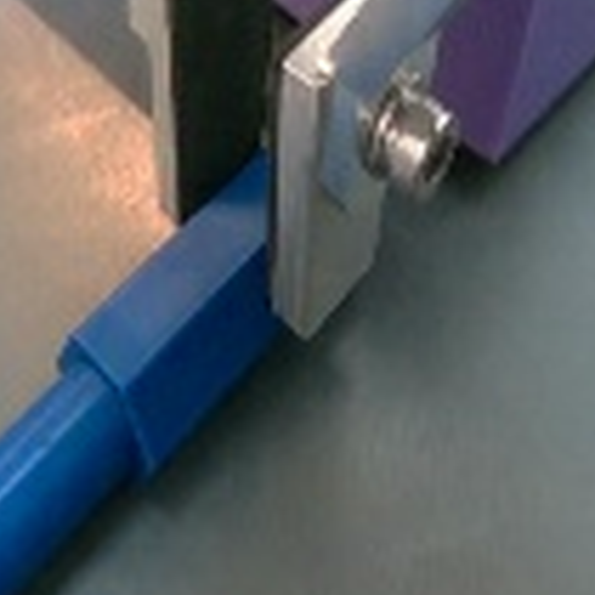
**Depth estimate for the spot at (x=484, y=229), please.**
6.9 inches

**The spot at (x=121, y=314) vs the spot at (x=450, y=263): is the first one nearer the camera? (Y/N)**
Y

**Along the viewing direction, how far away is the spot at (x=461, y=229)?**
6.9 inches

